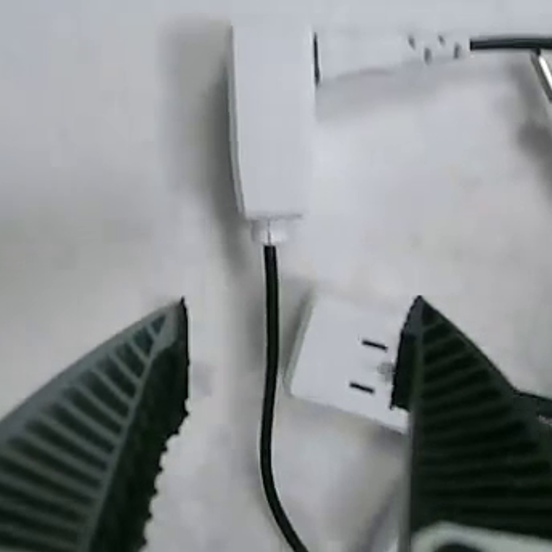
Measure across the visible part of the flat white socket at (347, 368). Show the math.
Real span ≈ 2.9 cm
Opposite edges: (345, 411), (352, 301)
Apparent span = √((352 - 345)² + (411 - 301)²) = 110 px
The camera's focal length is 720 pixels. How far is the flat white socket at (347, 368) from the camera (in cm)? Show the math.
Distance = focal length · real span / apparent span = 720 · 2.9 / 110 = 19.0 cm
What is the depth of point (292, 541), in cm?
21.2
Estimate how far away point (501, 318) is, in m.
0.20
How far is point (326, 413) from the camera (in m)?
0.21
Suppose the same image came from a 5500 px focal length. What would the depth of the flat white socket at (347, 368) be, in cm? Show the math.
Distance = focal length · real span / apparent span = 5500 · 2.9 / 110 = 145.0 cm
